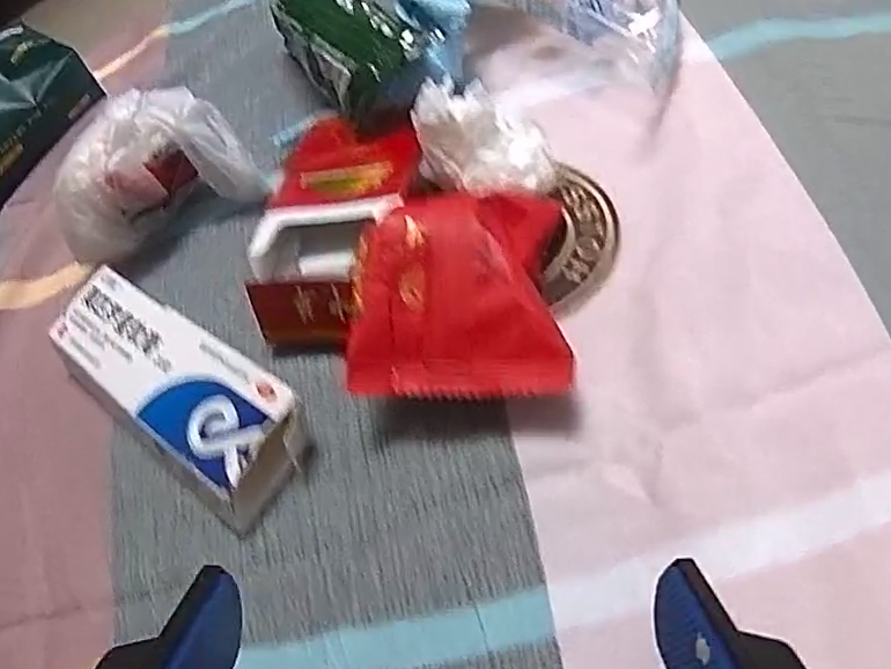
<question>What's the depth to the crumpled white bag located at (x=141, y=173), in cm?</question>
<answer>27.7 cm</answer>
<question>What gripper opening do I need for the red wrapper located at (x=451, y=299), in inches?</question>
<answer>2.3 in</answer>
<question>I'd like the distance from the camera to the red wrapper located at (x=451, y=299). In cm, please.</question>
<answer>21.5 cm</answer>
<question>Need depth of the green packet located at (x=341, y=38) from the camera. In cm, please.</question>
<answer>26.0 cm</answer>
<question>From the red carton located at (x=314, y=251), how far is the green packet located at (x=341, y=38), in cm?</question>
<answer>9.5 cm</answer>
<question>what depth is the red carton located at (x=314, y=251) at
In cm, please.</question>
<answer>24.4 cm</answer>
